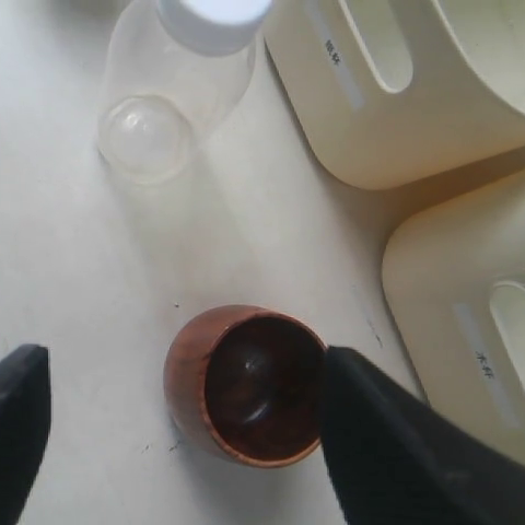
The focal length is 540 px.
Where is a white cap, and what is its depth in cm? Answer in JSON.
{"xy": [217, 27], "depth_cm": 17.8}
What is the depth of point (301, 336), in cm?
25.0
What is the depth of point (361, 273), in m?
0.345
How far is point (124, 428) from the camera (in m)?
0.292
